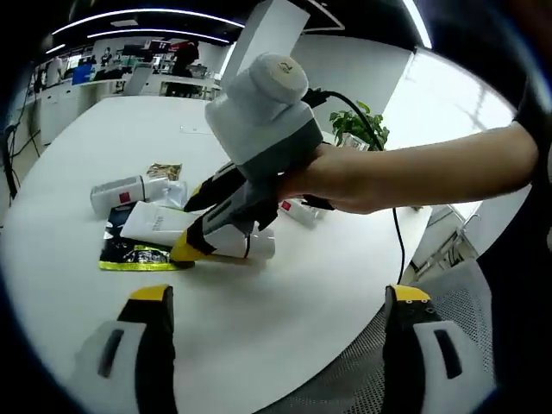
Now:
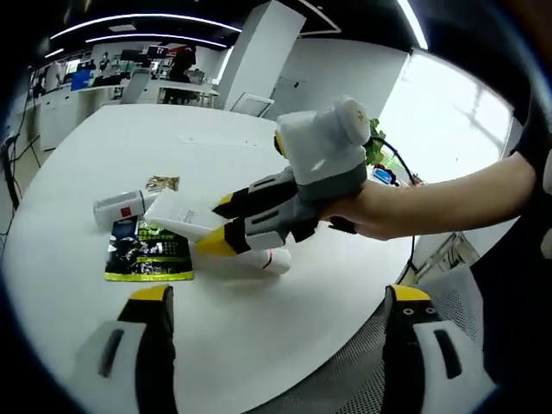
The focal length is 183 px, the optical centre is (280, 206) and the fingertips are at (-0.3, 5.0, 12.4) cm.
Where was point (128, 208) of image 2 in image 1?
[127, 193]
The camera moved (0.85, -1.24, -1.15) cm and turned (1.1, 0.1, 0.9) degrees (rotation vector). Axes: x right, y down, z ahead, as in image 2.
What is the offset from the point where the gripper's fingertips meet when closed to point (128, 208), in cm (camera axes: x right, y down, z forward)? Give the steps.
Match in image 1: (127, 193)
Lens distortion: too large to triangulate
Depth ≈ 18.8 cm
Right of the camera ≈ -21.1 cm
Down from the camera ≈ 0.2 cm
Offset = (right, down, depth) - fingertips = (-21.1, 0.2, 18.8) - (-0.3, 5.0, 12.4) = (-20.8, -4.8, 6.4) cm
Between the fingers? no
